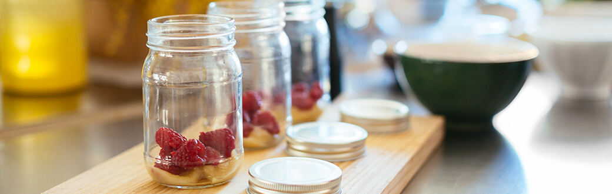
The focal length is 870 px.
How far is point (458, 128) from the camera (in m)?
0.962
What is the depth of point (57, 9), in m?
1.066
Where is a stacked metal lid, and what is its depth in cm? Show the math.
Pixel: (326, 140)
Edges: (287, 139), (365, 142)
Span in pixels = √((365 - 287)² + (142 - 139)²) = 78 px
Actual span ≈ 7.0 cm
Distance = focal length · actual span / span in pixels = 870 · 7.0 / 78 = 78.1 cm
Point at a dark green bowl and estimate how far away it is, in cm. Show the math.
Pixel: (466, 84)
Edges: (400, 80), (522, 84)
Span in pixels = √((522 - 400)² + (84 - 80)²) = 122 px
Actual span ≈ 13.0 cm
Distance = focal length · actual span / span in pixels = 870 · 13.0 / 122 = 92.7 cm
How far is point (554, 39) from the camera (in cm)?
104.7
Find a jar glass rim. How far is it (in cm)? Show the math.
Pixel: (190, 20)
Edges: (147, 22), (233, 19)
Span in pixels = √((233 - 147)² + (22 - 19)²) = 86 px
Actual span ≈ 7.1 cm
Distance = focal length · actual span / span in pixels = 870 · 7.1 / 86 = 71.8 cm
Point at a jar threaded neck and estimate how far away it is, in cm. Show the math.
Pixel: (190, 33)
Edges: (146, 33), (235, 30)
Span in pixels = √((235 - 146)² + (33 - 30)²) = 89 px
Actual span ≈ 7.0 cm
Distance = focal length · actual span / span in pixels = 870 · 7.0 / 89 = 68.4 cm
